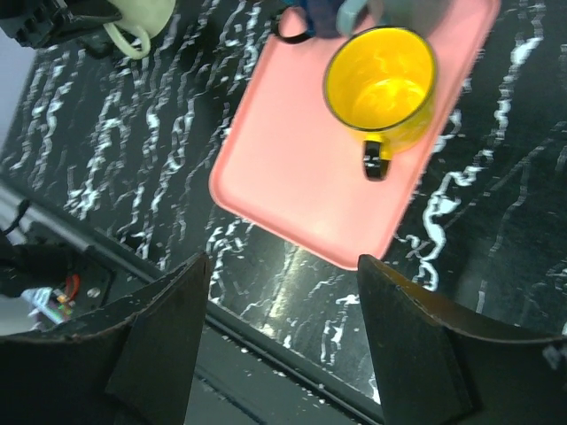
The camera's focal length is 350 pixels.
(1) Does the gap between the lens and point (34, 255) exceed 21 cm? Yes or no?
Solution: yes
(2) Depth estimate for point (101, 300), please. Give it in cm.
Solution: 47.3 cm
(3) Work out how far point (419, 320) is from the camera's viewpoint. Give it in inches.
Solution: 3.1 in
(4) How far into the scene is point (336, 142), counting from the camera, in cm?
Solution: 37.1 cm
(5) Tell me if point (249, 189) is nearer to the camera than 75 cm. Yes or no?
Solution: yes
